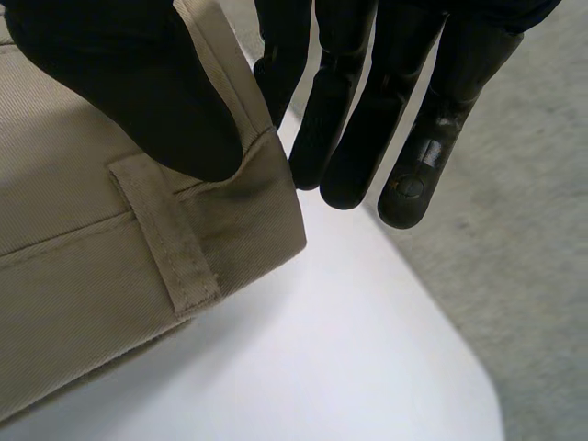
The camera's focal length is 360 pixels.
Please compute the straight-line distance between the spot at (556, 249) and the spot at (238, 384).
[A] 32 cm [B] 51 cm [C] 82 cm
B
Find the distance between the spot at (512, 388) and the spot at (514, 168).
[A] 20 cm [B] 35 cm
B
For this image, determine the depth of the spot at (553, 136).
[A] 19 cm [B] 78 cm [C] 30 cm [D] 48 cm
D
